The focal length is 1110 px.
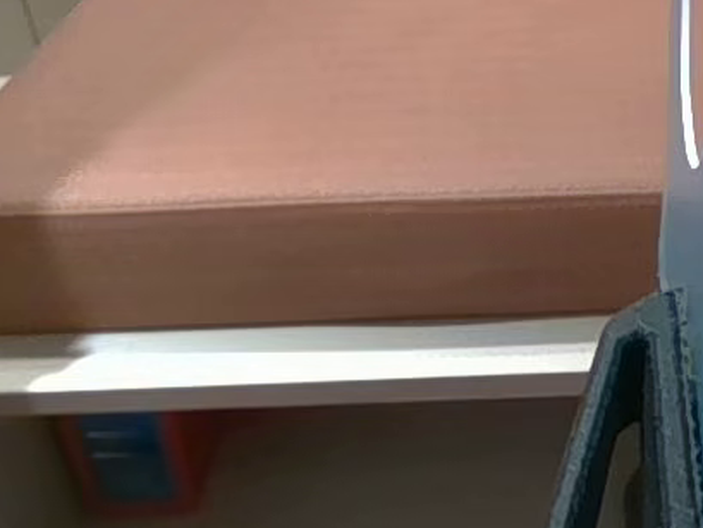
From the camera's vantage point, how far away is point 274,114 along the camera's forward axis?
762 mm

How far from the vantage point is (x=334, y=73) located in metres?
0.808

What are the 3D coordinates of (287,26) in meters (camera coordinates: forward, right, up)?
(0.894, -0.043, 0.178)

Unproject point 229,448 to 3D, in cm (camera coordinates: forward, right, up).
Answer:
(116.7, -12.0, -19.0)

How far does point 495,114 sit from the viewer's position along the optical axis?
0.726m

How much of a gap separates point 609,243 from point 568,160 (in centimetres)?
5.5

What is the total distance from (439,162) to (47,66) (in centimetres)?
33.8

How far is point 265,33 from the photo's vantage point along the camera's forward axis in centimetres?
88.4

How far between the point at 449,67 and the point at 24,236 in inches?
11.82

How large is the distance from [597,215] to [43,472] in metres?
0.631

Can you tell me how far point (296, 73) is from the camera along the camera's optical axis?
814mm

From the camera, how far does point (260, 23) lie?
2.975ft

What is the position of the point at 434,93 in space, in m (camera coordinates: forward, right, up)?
(0.762, 0.058, 0.113)

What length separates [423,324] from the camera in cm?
69.5

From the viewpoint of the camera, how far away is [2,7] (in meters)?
1.121

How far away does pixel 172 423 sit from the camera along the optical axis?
3.478 ft
